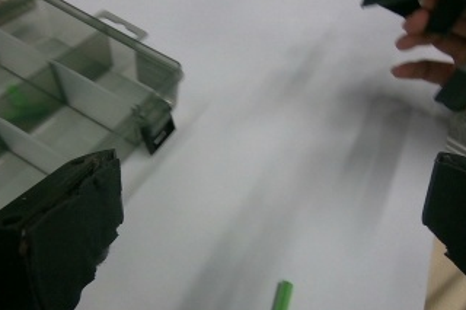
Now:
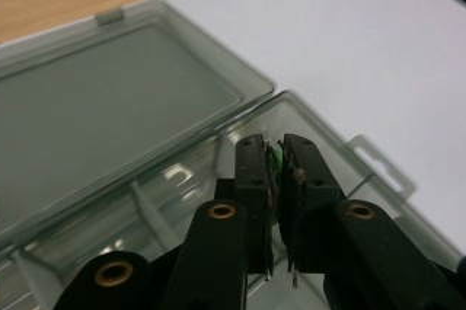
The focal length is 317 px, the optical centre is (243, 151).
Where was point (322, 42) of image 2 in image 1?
out of view
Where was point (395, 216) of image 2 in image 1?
[132, 52]
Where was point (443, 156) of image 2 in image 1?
[199, 29]
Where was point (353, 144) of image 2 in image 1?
[98, 17]
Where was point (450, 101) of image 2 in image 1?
out of view
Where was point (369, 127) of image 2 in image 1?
[138, 20]
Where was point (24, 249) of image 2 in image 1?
out of view
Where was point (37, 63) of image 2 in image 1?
out of view
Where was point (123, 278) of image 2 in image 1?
on the gripper
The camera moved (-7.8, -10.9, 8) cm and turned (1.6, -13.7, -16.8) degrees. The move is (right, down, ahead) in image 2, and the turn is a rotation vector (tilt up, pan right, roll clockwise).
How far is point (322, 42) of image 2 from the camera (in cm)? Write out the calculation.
In image 1: out of view, so can't triangulate
Depth by eye ≈ 26.7 cm
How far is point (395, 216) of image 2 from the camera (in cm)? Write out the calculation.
In image 1: (132, 52)
Lens distortion: small
With the camera's turn undone = (132, 52) rotated by (-1.6, 13.7, 16.8) degrees = (241, 50)
Disparity in y = 50 − 216 = -166 px
Pixels from centre = 50 − 151 = -101 px
Depth = (focal length × move down − pixels from centre × move ahead) / disparity = (317 × (-10.9) − (-101) × 8) / (-166) = (-3455.3 − (-808)) / (-166) = -2647.3 / (-166) = 15.9 cm
